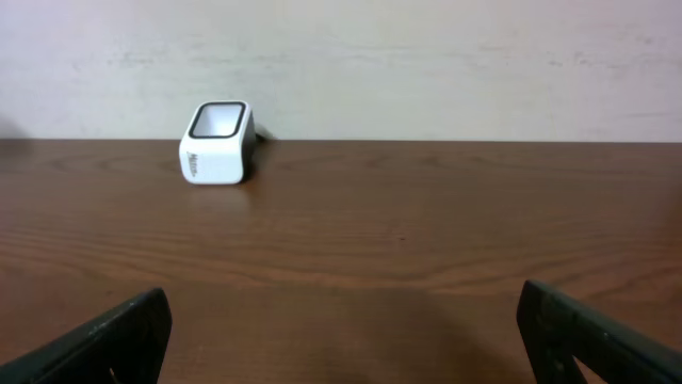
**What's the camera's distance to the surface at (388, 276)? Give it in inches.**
13.0 inches

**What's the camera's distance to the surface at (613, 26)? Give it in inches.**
18.9 inches

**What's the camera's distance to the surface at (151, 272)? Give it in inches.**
13.6 inches

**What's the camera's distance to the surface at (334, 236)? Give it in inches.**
15.2 inches

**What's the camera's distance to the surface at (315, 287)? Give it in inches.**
12.7 inches

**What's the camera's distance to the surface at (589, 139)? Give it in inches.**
22.3 inches

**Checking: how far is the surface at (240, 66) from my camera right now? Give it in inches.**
22.2 inches

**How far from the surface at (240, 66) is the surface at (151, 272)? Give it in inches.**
14.1 inches

